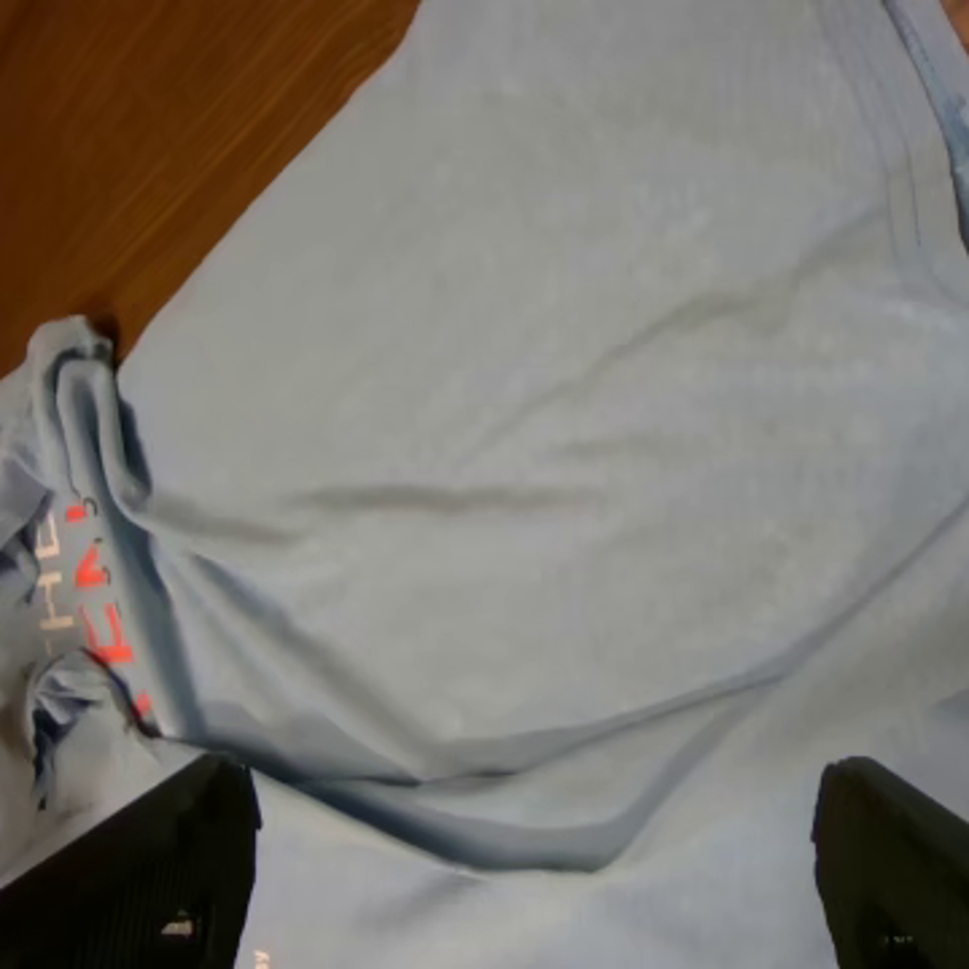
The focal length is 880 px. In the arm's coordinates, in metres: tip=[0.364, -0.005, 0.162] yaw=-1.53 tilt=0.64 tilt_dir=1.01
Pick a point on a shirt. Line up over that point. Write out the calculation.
Shirt: at (620, 429)
Where the gripper would land: (860, 566)
Gap right in the picture ≈ -0.075 m
Gap up in the picture ≈ 0.036 m
Picture right, in the arm's axes = (cos(yaw), sin(yaw)) = (cos(-1.53), sin(-1.53)) = (0.041, -0.999)
Picture up, in the arm's axes = (-sin(yaw), cos(yaw)) = (0.999, 0.041)
Move = gap right × picture right + gap up × picture up = -0.075 × (0.041, -0.999) + 0.036 × (0.999, 0.041) = (0.033, 0.076) m
Goal = tip + move = (0.364, -0.005) + (0.033, 0.076) = (0.397, 0.071) m
Length of the move = √(0.033² + 0.076²) = 0.083 m
Already lined up (within 0.02 m)? 0.083 ≥ 0.02, so no
